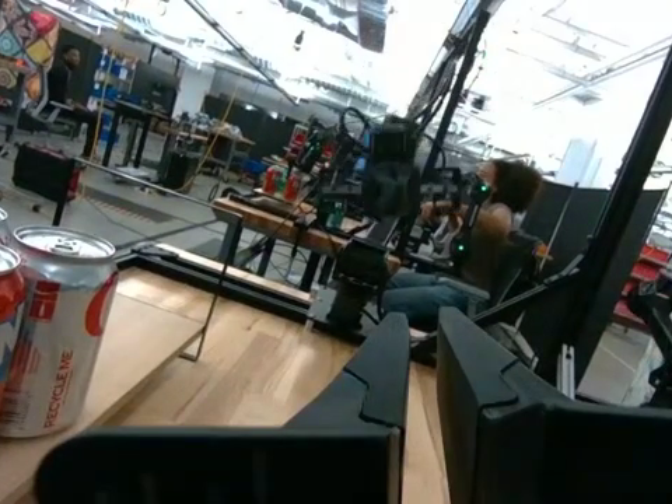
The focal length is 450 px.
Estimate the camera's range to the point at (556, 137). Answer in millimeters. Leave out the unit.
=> 4769
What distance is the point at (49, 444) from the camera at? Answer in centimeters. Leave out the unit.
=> 30.0
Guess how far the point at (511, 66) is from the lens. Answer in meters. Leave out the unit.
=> 4.717
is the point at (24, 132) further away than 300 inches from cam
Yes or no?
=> No.
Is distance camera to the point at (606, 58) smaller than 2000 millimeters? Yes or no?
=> No.
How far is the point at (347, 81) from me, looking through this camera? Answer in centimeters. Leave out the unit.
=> 537.0
